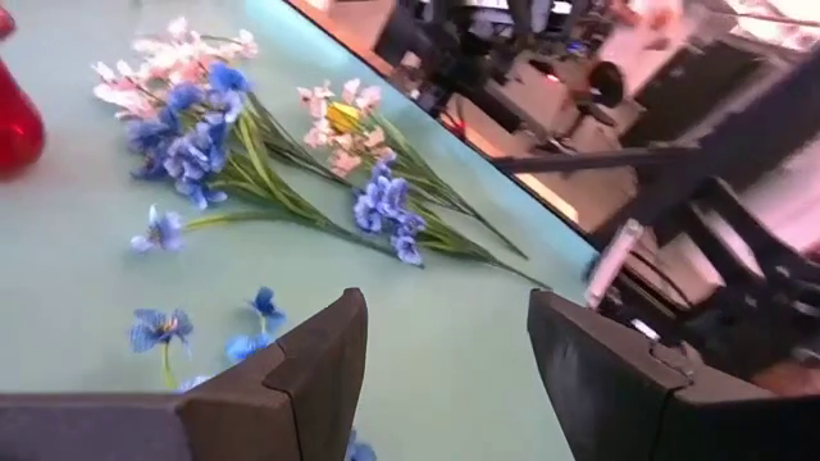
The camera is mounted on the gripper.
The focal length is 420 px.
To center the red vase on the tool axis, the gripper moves 26 centimeters left and 3 centimeters up.
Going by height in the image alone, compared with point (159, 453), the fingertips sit higher.
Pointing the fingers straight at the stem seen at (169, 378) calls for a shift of 16 centimeters left and 11 centimeters down.
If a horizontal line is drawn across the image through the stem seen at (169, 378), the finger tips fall above it.
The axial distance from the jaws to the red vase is 17 centimeters.
